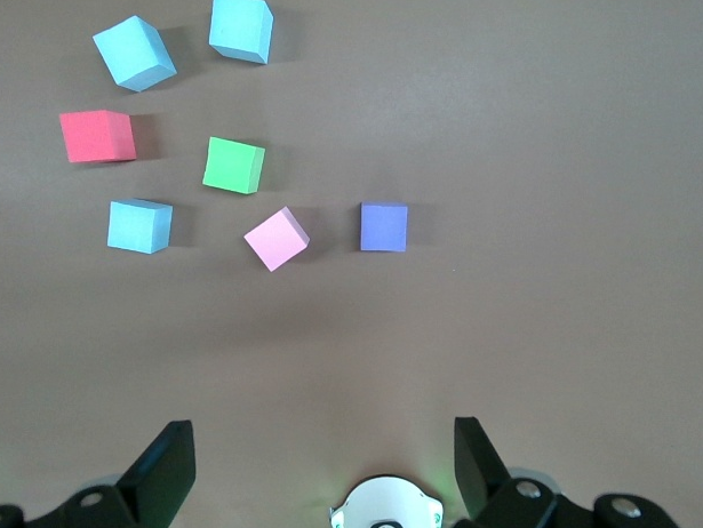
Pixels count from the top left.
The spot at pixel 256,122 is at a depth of 24.1 in.
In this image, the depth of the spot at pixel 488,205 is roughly 24.9 in.
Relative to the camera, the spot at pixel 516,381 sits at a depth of 27.4 in.
